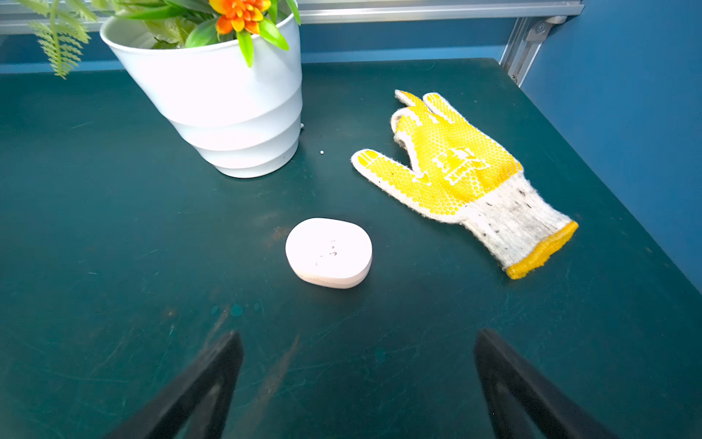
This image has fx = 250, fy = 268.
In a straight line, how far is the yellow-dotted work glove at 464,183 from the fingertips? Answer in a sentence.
The gap from the gripper tips to the yellow-dotted work glove at 464,183 is around 16.7 centimetres.
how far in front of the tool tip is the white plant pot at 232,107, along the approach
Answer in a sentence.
Measured along the approach axis, the fingertips are short of the white plant pot at 232,107 by 13.0 centimetres.
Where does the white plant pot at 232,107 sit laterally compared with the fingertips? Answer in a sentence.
To line the gripper up with the white plant pot at 232,107, it needs to move 8.7 centimetres to the left.
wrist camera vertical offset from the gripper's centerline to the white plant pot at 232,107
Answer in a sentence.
To line the gripper up with the white plant pot at 232,107 in its own frame, it must move 6.3 centimetres up.
